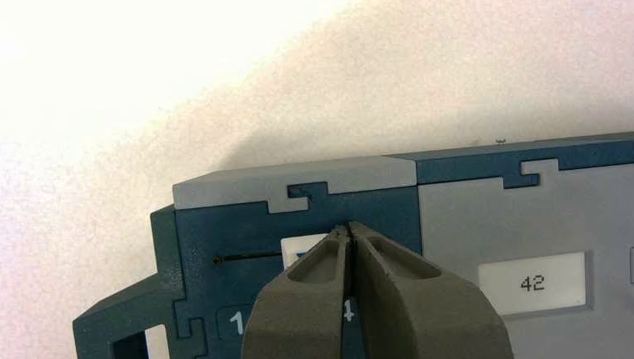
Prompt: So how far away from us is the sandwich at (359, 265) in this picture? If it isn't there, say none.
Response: none

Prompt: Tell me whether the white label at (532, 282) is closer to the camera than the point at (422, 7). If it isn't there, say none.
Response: yep

